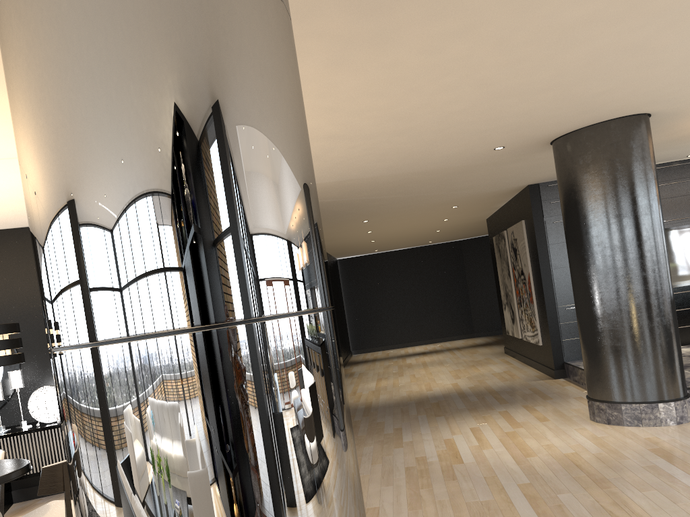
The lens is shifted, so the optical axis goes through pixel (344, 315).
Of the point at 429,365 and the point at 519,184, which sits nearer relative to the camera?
the point at 519,184

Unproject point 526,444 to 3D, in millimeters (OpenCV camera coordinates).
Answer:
(1619, 1153, 5304)

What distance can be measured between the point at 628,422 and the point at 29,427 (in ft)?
18.3

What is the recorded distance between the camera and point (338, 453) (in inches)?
42.3

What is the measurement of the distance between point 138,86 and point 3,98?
2.58m

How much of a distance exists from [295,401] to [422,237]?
13372 millimetres

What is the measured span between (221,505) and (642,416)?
528 centimetres

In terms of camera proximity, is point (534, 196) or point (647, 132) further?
point (534, 196)

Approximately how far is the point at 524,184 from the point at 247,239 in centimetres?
785

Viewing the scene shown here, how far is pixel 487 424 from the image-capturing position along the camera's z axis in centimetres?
627

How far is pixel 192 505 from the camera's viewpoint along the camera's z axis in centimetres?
89

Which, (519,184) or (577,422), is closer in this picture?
(577,422)

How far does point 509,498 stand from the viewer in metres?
4.07

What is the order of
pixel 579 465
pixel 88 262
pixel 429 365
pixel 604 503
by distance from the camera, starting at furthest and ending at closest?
1. pixel 429 365
2. pixel 579 465
3. pixel 604 503
4. pixel 88 262

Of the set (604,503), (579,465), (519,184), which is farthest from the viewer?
(519,184)

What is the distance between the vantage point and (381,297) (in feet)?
54.6

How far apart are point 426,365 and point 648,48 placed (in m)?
8.73

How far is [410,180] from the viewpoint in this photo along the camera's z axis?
21.7 feet

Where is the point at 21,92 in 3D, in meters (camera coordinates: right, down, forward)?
(-0.52, -0.36, 0.97)

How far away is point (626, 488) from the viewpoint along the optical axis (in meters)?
3.94

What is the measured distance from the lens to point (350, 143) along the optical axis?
4725 mm

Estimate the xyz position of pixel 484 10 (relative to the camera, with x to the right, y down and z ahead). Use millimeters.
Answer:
(648, -1414, 2755)

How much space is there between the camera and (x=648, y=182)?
5184mm
